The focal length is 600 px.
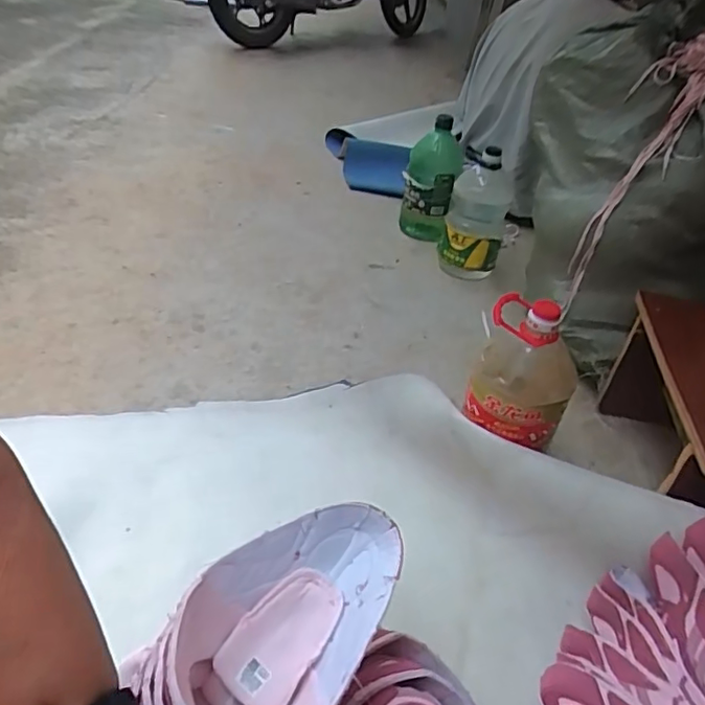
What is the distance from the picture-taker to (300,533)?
0.576 metres

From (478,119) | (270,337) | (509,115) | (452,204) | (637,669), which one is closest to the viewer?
(637,669)

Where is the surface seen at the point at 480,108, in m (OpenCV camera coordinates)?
(0.489, -0.931, 2.283)

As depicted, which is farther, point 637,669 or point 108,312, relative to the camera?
point 108,312

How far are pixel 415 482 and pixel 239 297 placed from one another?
671 mm

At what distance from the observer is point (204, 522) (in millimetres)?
964

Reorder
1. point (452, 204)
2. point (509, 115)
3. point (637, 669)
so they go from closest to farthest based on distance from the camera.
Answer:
point (637, 669), point (452, 204), point (509, 115)

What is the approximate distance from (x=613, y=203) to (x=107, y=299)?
3.706ft

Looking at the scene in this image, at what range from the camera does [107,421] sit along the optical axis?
107.1 cm

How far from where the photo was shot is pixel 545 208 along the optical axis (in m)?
1.408

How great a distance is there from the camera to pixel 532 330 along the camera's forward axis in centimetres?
91.6

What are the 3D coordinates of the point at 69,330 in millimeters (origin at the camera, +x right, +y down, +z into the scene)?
(-597, -47, 1265)

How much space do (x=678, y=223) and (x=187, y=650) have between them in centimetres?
115.1

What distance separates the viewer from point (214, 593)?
0.558 metres

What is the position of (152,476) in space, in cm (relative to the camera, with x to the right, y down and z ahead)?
(-33.6, 20.8, 100.4)

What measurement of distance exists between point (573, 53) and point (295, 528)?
140.4 cm

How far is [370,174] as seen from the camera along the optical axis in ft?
6.877

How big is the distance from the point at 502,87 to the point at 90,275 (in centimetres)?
152.4

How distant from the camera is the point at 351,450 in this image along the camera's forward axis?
105.9 centimetres

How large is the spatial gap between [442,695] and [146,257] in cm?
128.4

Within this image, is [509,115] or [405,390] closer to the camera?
[405,390]

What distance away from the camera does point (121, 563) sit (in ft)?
2.941

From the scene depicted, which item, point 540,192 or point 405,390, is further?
point 540,192
